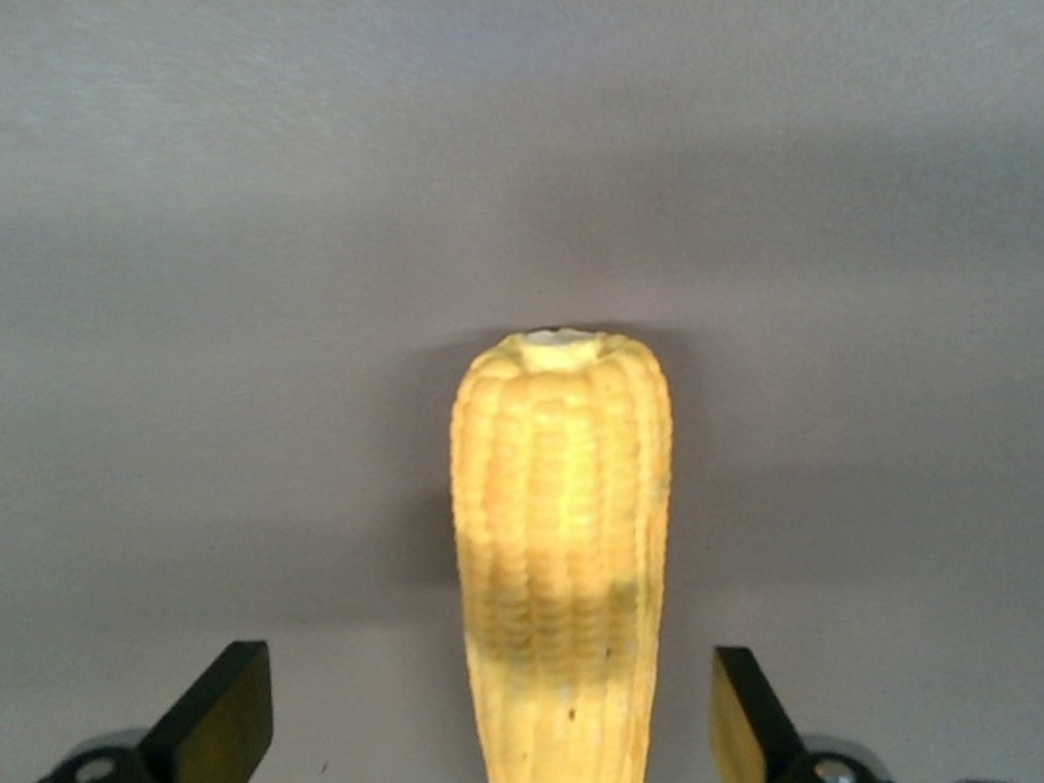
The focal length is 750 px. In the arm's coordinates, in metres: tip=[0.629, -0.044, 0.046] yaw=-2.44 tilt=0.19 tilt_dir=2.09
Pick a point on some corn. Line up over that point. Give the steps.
Corn: at (562, 543)
Where the gripper would land: (500, 641)
Error right in the picture ≈ 0.014 m
Error up in the picture ≈ 0.027 m
Picture right, in the arm's axes = (cos(yaw), sin(yaw)) = (cos(-2.44), sin(-2.44)) = (-0.764, -0.645)
Picture up, in the arm's axes = (-sin(yaw), cos(yaw)) = (0.645, -0.764)
Move = error right * picture right + error up * picture up = 0.014 * (-0.764, -0.645) + 0.027 * (0.645, -0.764) = (0.007, -0.030) m
Target = tip + move = (0.629, -0.044) + (0.007, -0.030) = (0.636, -0.074) m
Distance to move = sqrt(0.007^2 + (-0.030)^2) = 0.031 m
Lined up already (within 0.02 m)? 0.031 >= 0.02, so no
